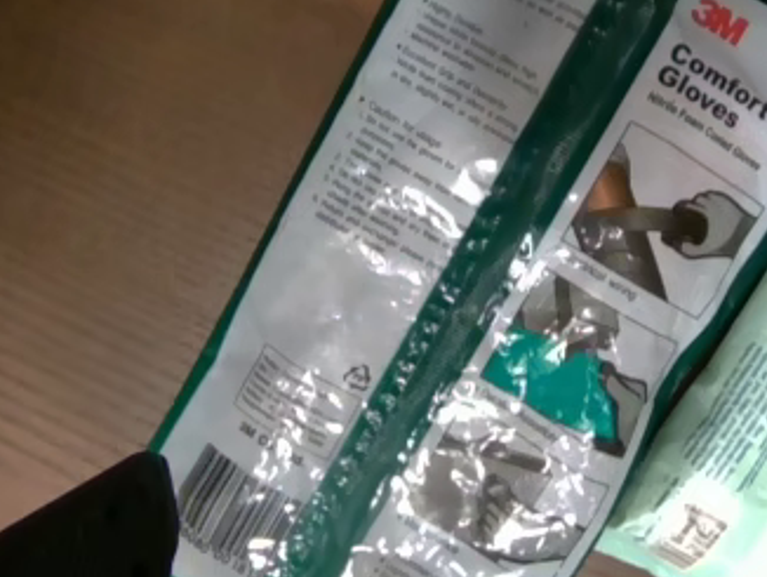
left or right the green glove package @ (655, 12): right
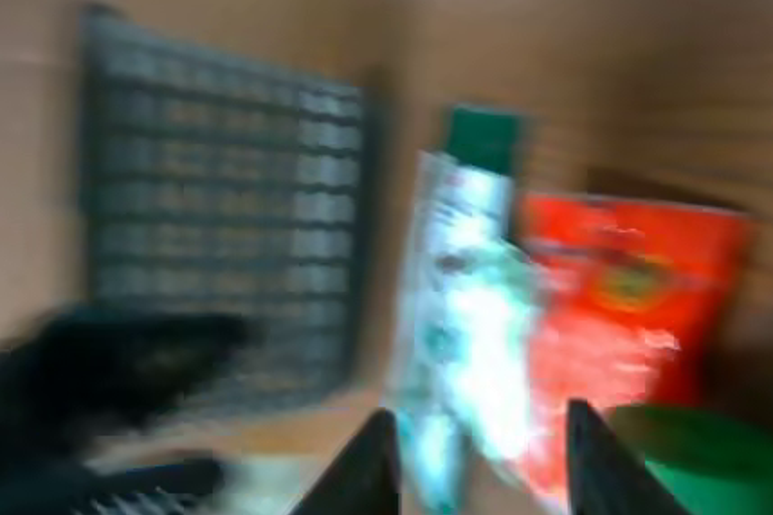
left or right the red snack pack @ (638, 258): right
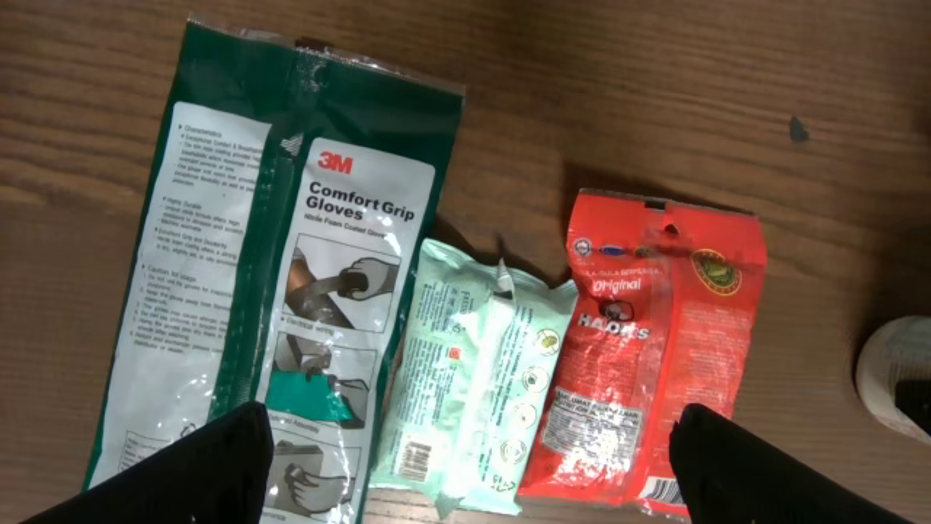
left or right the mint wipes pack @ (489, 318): right
